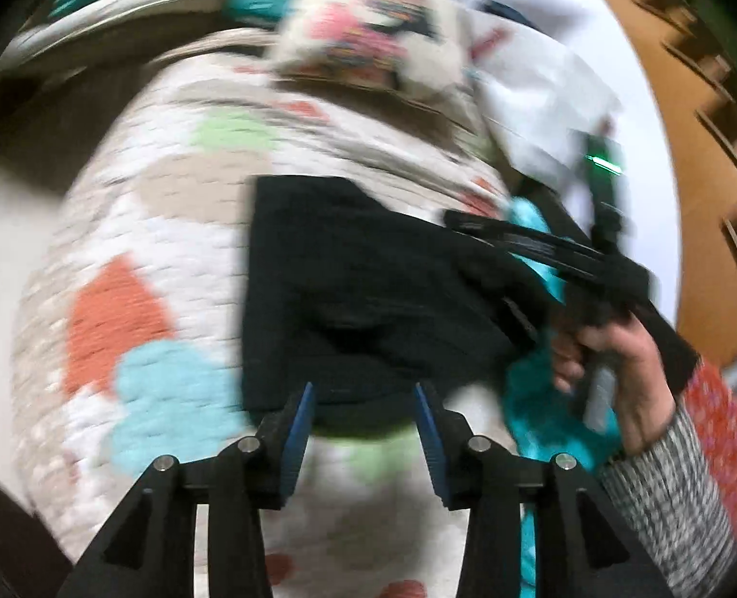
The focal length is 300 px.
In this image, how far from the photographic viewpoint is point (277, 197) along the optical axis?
0.751 feet

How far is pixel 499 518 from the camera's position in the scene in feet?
0.156

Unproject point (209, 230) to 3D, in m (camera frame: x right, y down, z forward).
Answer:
(-0.117, -0.052, 0.194)

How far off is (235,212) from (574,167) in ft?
2.290

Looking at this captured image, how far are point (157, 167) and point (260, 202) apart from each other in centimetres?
10.4

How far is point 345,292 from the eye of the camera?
0.220m

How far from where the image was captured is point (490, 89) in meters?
0.499

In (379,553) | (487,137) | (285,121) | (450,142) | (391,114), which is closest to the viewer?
(379,553)

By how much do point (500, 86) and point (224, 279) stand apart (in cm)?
66.7

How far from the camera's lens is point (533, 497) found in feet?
0.200

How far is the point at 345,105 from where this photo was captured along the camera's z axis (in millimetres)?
379

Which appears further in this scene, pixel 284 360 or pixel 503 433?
pixel 503 433

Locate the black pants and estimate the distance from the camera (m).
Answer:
(366, 293), 0.228 m

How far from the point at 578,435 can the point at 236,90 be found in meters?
0.551

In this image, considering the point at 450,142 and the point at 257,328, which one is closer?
the point at 257,328

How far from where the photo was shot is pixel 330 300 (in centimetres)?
21.1

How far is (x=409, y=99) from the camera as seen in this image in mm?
390

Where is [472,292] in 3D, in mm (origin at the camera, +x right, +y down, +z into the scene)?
(105, -6, 286)
